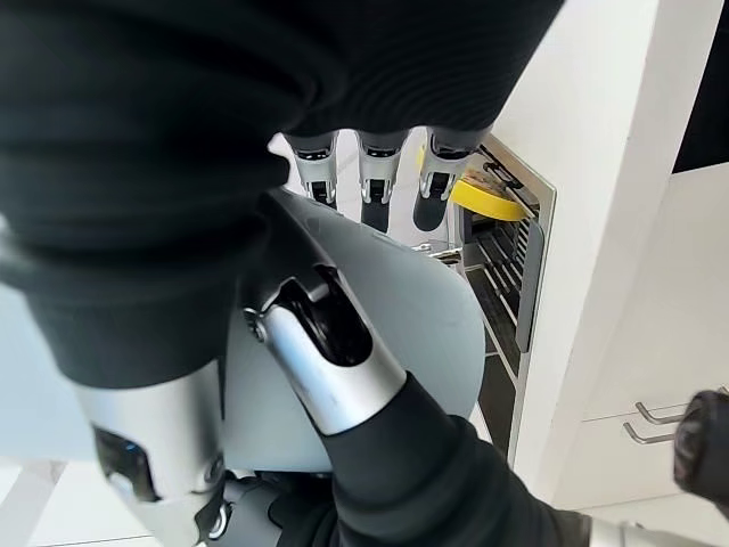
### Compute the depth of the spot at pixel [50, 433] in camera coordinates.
0.097m.

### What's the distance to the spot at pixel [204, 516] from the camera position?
Roughly 0.089m.

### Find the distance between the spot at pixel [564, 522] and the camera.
The spot at pixel [564, 522] sits about 0.110m away.

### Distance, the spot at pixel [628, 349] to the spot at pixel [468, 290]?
I'd say 0.461m.

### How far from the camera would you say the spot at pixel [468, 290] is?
Approximately 0.124m.

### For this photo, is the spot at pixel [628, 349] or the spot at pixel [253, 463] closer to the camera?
It looks like the spot at pixel [253, 463] is nearer.

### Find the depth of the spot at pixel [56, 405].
I'd say 0.096m.

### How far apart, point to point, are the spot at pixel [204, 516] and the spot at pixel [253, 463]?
Straight line: 0.020m.

